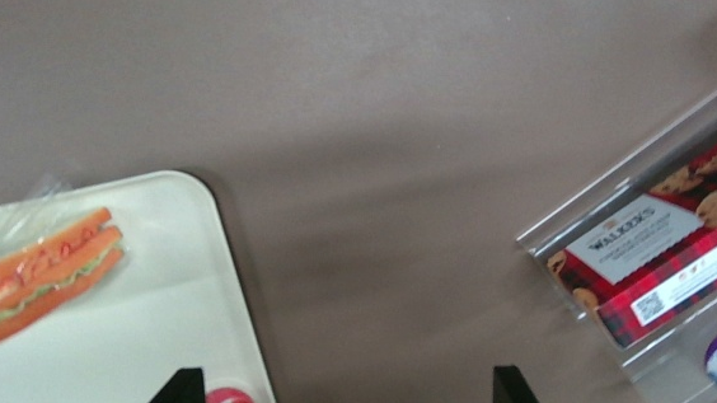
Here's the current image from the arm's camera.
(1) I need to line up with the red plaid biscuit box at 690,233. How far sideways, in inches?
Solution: The arm's lateral step to align the jaws with the red plaid biscuit box at 690,233 is 8.1 inches right.
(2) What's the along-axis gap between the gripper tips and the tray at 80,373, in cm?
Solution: Moving straight along its axis, the tool tip reaches the level of the tray at 80,373 after 24.1 centimetres.
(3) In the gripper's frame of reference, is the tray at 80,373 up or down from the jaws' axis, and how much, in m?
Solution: The up/down offset of the tray at 80,373 from the tool axis, in the gripper's frame, is 0.123 metres down.
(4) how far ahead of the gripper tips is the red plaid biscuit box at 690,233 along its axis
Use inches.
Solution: The axial distance from the jaws to the red plaid biscuit box at 690,233 is 6.3 inches.
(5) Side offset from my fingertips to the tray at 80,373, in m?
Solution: The horizontal offset in the image from the tool tip to the tray at 80,373 is 0.249 metres left.
